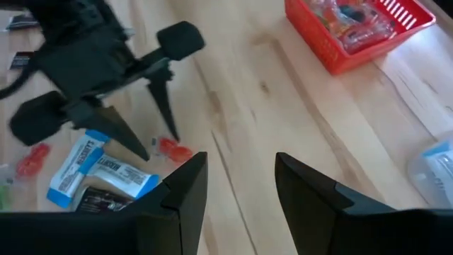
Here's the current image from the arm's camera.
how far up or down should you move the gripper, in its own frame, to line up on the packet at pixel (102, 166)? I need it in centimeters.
down by 8.0 cm
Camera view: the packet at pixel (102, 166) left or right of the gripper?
left
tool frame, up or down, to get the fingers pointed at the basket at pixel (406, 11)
up
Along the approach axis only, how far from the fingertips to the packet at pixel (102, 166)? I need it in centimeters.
roughly 13.2 cm
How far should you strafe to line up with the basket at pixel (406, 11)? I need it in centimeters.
right by 20.1 cm
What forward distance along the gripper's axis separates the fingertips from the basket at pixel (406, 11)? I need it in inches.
roughly 7.9 in
